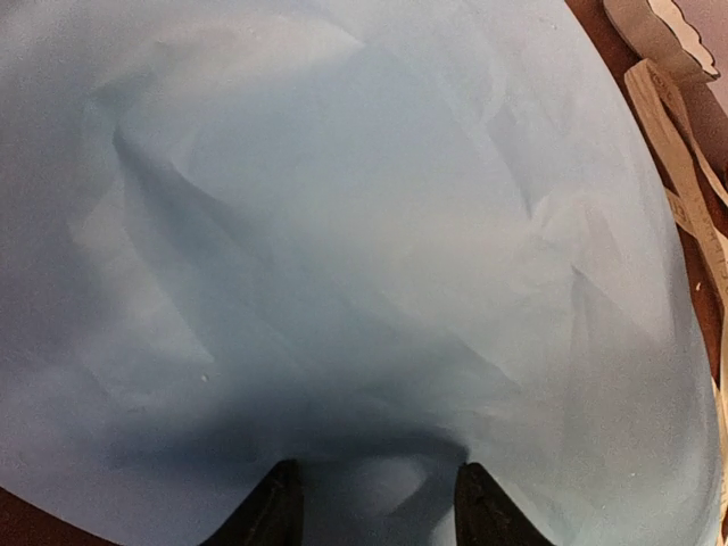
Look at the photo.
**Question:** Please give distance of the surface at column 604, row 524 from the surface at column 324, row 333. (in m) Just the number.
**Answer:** 0.138

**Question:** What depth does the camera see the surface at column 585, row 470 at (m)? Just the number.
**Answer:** 0.117

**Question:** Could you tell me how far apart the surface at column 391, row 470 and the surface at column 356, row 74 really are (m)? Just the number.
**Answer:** 0.128

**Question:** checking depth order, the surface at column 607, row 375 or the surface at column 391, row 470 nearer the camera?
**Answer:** surface at column 391, row 470

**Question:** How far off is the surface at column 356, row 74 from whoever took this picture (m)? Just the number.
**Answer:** 0.121

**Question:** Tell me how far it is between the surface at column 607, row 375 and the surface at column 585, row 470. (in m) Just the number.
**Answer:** 0.038

